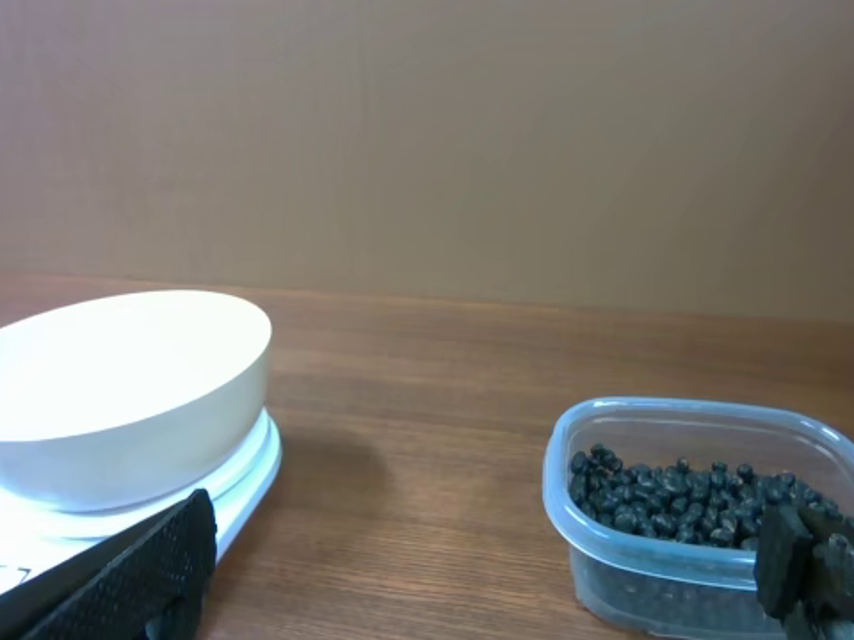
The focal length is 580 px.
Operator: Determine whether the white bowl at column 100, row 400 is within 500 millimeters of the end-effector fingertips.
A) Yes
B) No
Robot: A
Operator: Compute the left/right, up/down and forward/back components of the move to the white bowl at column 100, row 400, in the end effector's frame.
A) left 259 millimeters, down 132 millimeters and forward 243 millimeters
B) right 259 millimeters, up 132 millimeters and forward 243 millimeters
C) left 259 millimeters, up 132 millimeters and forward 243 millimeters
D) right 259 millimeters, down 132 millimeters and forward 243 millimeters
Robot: A
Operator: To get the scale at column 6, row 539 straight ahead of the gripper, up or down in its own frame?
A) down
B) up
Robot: A
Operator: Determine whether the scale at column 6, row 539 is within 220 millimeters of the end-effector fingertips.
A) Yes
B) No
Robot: B
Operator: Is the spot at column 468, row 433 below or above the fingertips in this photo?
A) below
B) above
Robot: B
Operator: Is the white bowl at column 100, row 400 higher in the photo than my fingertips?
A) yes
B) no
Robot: A
